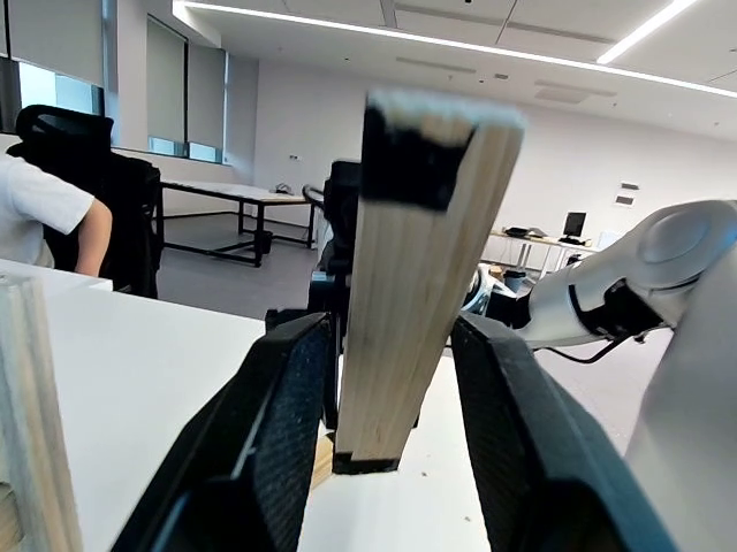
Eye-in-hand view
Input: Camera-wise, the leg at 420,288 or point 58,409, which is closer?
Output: The leg at 420,288
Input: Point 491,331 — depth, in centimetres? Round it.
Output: About 8 cm
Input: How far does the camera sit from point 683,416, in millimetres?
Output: About 178 mm
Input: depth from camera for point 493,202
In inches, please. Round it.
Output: About 3 in
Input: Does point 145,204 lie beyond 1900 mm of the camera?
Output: No
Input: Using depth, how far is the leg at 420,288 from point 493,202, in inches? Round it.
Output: About 1 in
